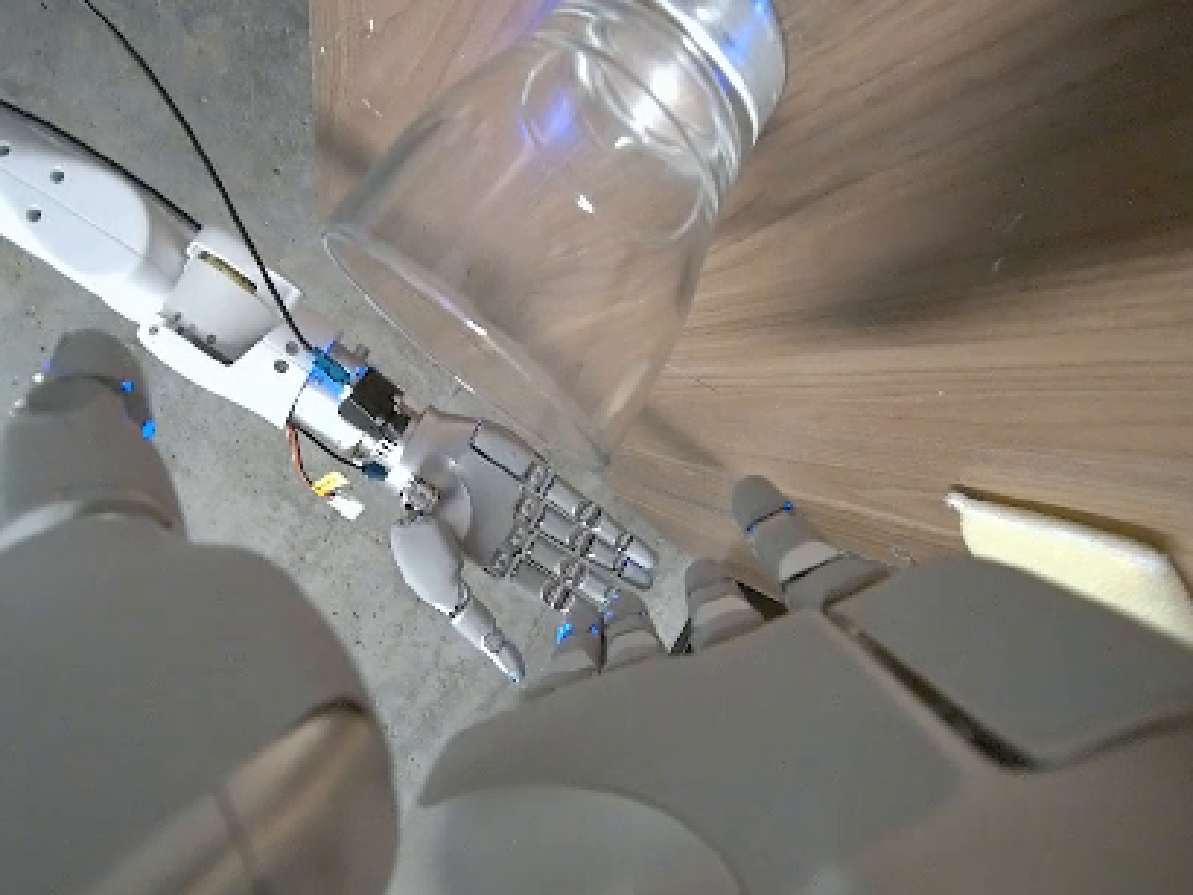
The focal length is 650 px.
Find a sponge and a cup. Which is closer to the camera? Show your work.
Sponge: pixel (1080, 561), depth ≈ 25.5 cm
Cup: pixel (555, 182), depth ≈ 14.5 cm
Comparison: 14.5 < 25.5
Answer: cup
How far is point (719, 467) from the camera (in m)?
0.53
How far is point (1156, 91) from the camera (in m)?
0.12
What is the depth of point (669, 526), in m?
0.92
